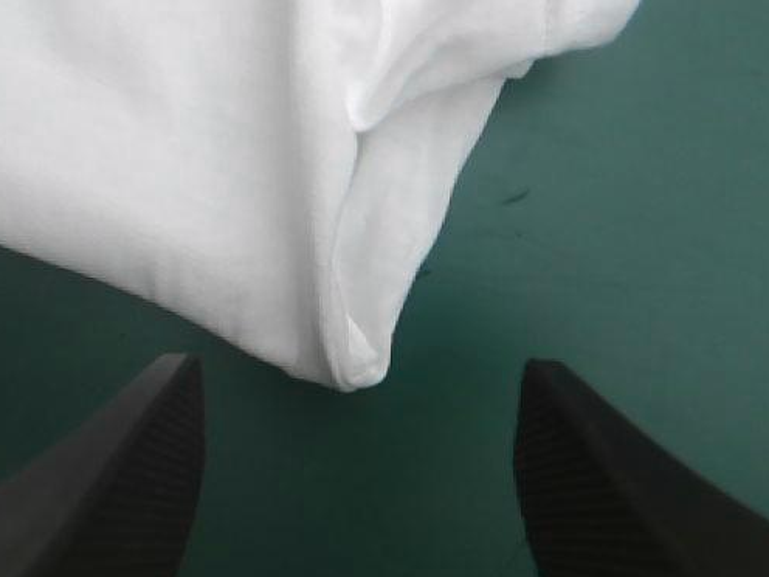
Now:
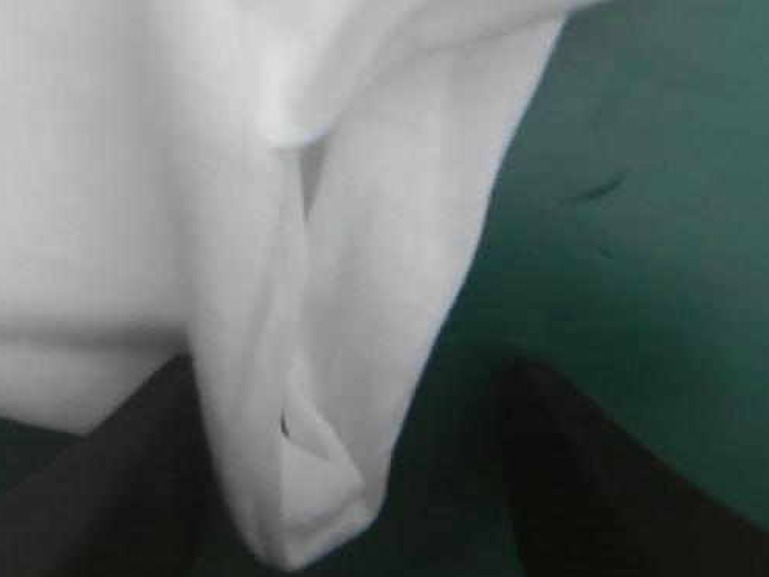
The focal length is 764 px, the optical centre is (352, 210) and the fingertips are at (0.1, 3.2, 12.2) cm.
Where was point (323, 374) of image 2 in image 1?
[353, 285]
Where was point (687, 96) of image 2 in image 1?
[566, 147]
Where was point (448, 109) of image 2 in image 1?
[432, 134]
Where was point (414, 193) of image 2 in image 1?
[412, 183]
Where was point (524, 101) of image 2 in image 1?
[474, 140]
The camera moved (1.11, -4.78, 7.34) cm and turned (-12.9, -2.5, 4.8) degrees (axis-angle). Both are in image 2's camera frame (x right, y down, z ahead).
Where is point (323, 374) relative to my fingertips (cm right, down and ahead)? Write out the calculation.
Same point in image 1: (353, 285)
Lens distortion: small
With the camera's turn undone = (353, 285) rotated by (12.9, 2.5, -4.8) degrees = (386, 111)
Disparity in y = 111 − 374 = -263 px
Pixels from centre = 111 − 210 = -99 px
Depth = (focal length × move down − pixels from centre × move ahead) / disparity = (764 × (-4.78) − (-99) × 7.34) / (-263) = (-3651.92 − (-726.66)) / (-263) = -2925.26 / (-263) = 11.1 cm
Right of the camera = (x − centre x) × depth / focal length = (323 − 352) × 11.1 / 764 = -0.4 cm
Down from the camera = (y − centre y) × depth / focal length = (374 − 210) × 11.1 / 764 = 2.4 cm
From the fingertips = (right, down, depth) − fingertips = (-0.4, 2.4, 11.1) − (0.1, 3.2, 12.2) = (-0.5, -0.8, -1.1) cm
Between the fingers? maybe
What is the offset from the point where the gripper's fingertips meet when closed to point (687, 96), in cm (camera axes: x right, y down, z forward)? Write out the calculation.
Same point in image 1: (566, 147)
Lens distortion: small
With the camera's turn undone = (566, 147) rotated by (12.9, 2.5, -4.8) degrees = (600, -55)
Disparity in y = -55 − 96 = -151 px
Pixels from centre = -55 − 210 = -265 px
Depth = (focal length × move down − pixels from centre × move ahead) / disparity = (764 × (-4.78) − (-265) × 7.34) / (-151) = (-3651.92 − (-1945.1)) / (-151) = -1706.82 / (-151) = 11.3 cm
Right of the camera = (x − centre x) × depth / focal length = (687 − 352) × 11.3 / 764 = 5.0 cm
Down from the camera = (y − centre y) × depth / focal length = (96 − 210) × 11.3 / 764 = -1.7 cm
From the fingertips = (right, down, depth) − fingertips = (5.0, -1.7, 11.3) − (0.1, 3.2, 12.2) = (4.9, -4.9, -0.9) cm
Between the fingers? no
